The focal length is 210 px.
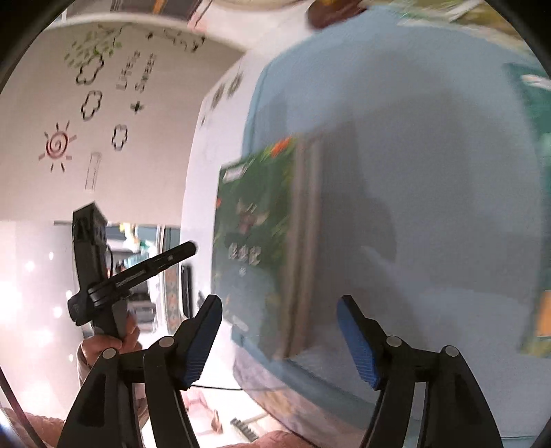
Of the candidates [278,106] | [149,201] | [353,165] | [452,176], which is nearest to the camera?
[452,176]

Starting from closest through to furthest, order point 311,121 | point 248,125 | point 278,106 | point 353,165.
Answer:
point 353,165 → point 311,121 → point 278,106 → point 248,125

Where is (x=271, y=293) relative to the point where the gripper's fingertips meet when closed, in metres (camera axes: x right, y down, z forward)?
(-0.006, 0.015, 0.072)

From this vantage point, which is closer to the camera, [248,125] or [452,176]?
[452,176]

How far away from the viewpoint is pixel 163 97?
3.746 feet

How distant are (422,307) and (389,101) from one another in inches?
6.73

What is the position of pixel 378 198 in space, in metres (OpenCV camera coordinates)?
(0.081, -0.033, 0.154)

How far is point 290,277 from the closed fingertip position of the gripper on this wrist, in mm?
62

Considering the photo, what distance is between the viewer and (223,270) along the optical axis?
276 millimetres

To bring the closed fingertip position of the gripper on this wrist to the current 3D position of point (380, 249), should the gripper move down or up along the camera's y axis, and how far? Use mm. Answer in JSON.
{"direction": "up", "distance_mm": 29}

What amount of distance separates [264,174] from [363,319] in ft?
0.563

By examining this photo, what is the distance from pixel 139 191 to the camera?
116.0 cm

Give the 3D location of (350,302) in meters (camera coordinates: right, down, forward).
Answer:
(0.039, 0.032, 0.103)

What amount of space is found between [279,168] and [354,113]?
9.4cm

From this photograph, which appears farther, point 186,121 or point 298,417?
point 186,121

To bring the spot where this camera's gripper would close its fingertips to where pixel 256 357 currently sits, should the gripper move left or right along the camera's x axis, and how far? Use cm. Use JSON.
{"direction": "left", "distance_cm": 2.9}

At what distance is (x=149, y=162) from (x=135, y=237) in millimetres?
855

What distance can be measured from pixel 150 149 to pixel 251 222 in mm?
1376

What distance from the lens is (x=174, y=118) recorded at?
1225mm

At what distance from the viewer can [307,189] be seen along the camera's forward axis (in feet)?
0.644

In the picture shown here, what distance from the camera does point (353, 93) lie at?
167mm

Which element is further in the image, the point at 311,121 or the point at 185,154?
the point at 185,154

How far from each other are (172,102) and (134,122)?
0.319 meters

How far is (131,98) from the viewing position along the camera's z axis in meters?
0.997

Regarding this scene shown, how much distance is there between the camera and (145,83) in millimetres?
1034

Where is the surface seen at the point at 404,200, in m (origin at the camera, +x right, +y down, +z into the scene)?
(0.095, -0.030, 0.137)

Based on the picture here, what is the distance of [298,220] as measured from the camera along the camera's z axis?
19.2 cm
